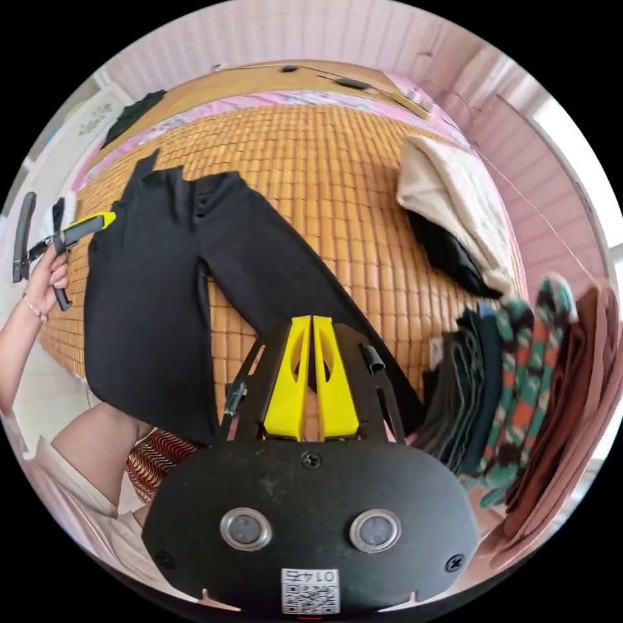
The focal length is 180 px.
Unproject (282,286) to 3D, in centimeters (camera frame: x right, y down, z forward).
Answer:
(-3.6, -4.1, 24.4)

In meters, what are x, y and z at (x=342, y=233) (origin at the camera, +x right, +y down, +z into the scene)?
(0.050, -0.125, 0.258)

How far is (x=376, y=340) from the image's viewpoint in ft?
0.777

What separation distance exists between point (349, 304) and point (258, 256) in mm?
143

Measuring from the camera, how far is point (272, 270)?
24.7cm

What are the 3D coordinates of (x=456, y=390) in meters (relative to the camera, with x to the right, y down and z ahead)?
(0.185, 0.092, 0.175)

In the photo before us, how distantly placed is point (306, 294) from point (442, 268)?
232 mm

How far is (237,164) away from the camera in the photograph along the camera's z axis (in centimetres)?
26.4

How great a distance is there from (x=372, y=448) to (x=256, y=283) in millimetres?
234

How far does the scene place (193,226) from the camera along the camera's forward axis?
0.797 feet

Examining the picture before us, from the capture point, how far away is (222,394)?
9.08 inches

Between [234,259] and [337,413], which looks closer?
[337,413]

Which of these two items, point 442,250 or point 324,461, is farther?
point 442,250

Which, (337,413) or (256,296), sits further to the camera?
(256,296)

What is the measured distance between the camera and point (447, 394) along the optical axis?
18.6 cm

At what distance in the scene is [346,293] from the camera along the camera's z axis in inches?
9.41

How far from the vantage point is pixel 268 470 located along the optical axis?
4.1 cm

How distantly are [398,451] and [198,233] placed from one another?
13.30 inches

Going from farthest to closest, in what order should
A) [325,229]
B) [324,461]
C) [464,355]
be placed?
[325,229] → [464,355] → [324,461]

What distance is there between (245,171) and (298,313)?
0.941 feet

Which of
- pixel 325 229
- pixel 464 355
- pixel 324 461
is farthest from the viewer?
pixel 325 229

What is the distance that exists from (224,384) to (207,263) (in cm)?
17.8

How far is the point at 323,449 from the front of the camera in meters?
0.046
